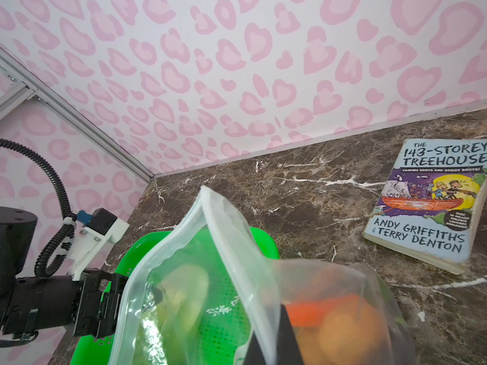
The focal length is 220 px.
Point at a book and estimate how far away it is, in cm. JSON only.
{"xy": [424, 221], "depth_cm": 32.6}
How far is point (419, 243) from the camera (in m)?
0.31
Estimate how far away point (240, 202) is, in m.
0.56
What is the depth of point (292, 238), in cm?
43.8
